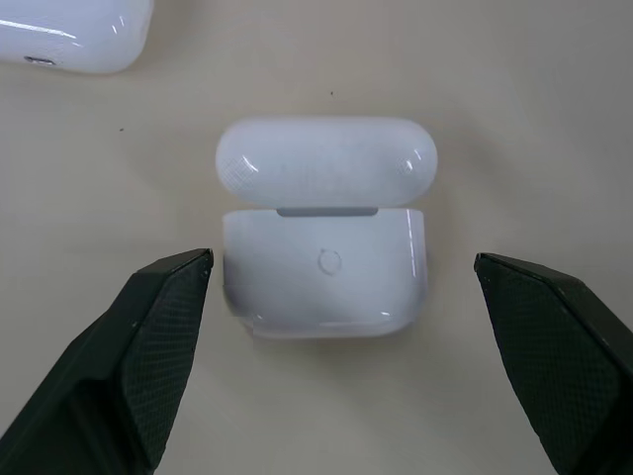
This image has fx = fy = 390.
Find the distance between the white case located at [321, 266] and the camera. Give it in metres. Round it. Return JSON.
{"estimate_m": 0.09}
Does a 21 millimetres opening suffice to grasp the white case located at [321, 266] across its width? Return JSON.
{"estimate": false}
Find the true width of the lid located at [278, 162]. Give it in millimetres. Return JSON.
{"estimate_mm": 19}
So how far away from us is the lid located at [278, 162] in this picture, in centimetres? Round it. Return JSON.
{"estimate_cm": 8}
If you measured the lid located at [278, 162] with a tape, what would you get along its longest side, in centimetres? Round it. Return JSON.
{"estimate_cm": 5}
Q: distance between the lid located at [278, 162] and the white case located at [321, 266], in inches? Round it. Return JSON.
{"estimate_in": 1}
